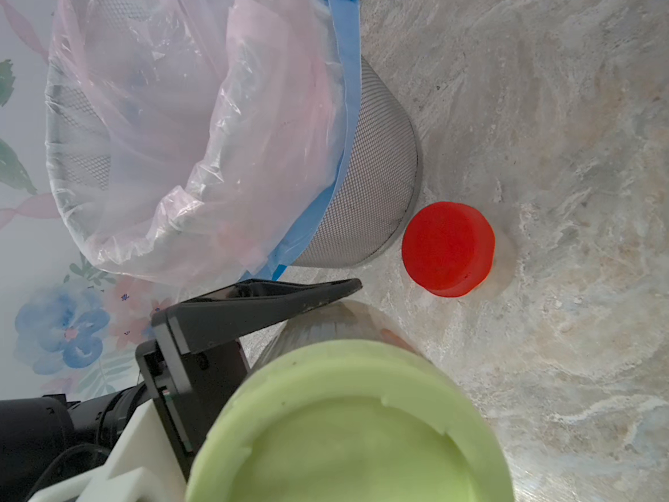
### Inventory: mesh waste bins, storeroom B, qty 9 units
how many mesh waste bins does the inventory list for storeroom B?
The inventory lists 9 units in storeroom B.

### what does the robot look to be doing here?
handling a container with a pale green top

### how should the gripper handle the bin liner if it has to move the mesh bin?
grip the rim, don't snag the plastic

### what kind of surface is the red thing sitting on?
It's on a grey-beige surface with a marbled, stone-like pattern.

### Quick check: width of the red lid at x=448, y=248, in millimetres? Roughly is fine. Leave out the unit.
72

### depth of the red lid at x=448, y=248
In millimetres, please. Roughly is fine. Leave out the unit.
298

